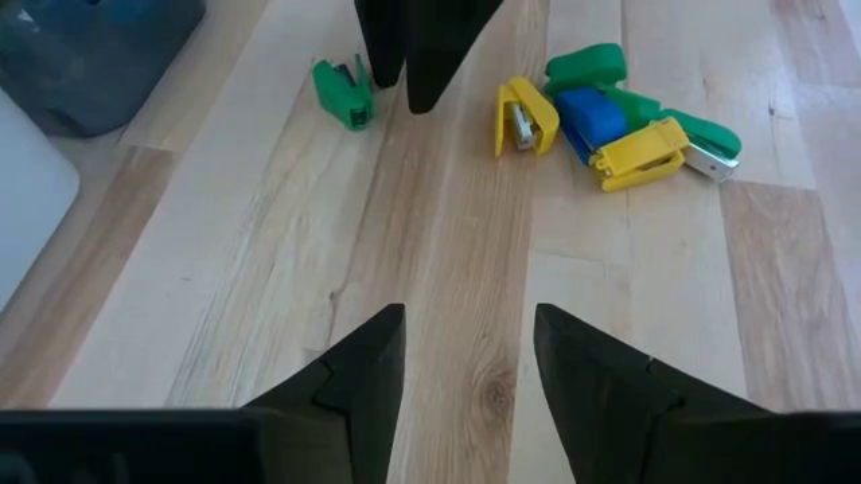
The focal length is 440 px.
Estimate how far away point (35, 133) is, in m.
0.18
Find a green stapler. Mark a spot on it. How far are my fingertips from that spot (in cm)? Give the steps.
Where the fingertips would meet: at (473, 322), depth ~ 11.0 cm
Green stapler: at (343, 92), depth ~ 21.8 cm
Ahead = object depth - fingertip depth = 21.8 - 11.0 = 10.8 cm
Right of the fingertips ~ -5.5 cm
Down from the fingertips ~ -9.6 cm
Straight-line distance = sqrt(ahead**2 + right**2 + down**2) = sqrt(10.8**2 + (-5.5)**2 + (-9.6)**2) = 15.5 cm
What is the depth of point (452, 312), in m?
0.18
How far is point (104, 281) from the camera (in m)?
0.19
